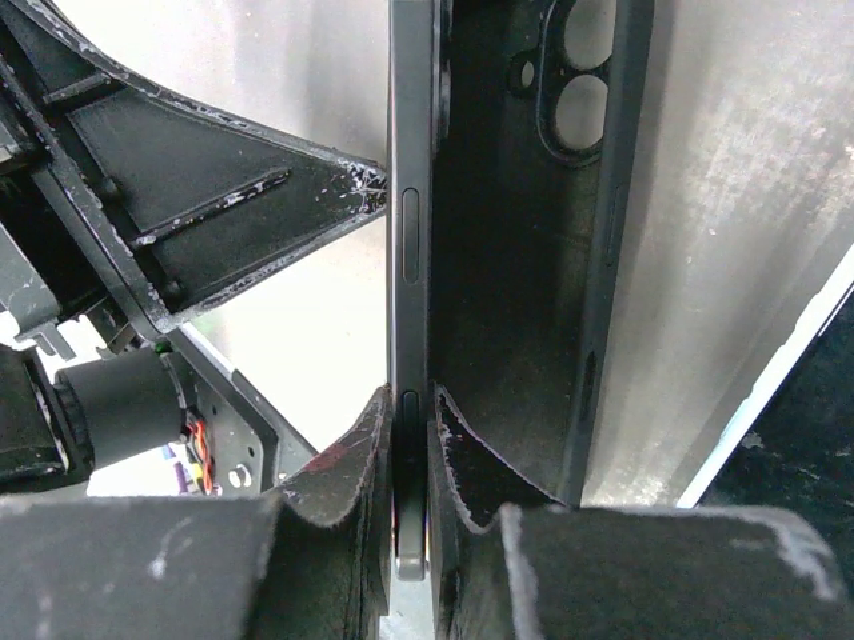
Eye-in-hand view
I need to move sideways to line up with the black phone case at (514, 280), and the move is 3 cm to the right.
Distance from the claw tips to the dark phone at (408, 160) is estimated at 7 cm.
